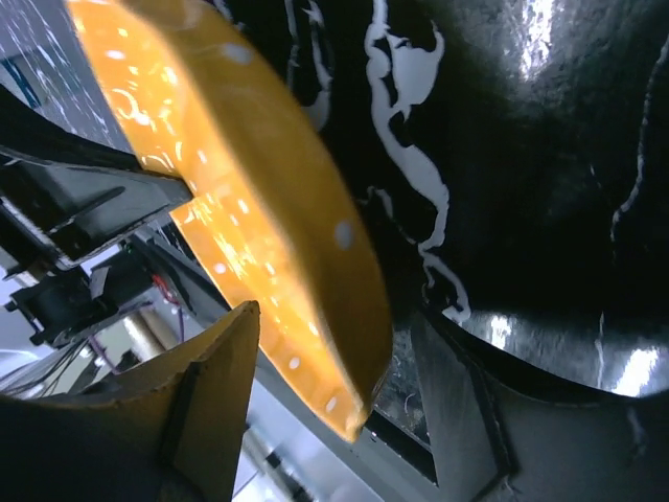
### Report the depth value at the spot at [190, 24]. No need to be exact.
The spot at [190, 24] sits 9 cm from the camera.

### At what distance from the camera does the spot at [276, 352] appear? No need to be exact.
The camera is separated from the spot at [276, 352] by 23 cm.

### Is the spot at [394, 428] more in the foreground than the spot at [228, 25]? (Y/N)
N.

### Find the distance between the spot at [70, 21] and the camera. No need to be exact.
Measured from the camera, the spot at [70, 21] is 26 cm away.

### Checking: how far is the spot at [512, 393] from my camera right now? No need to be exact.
Along the camera's viewing axis, the spot at [512, 393] is 7 cm out.

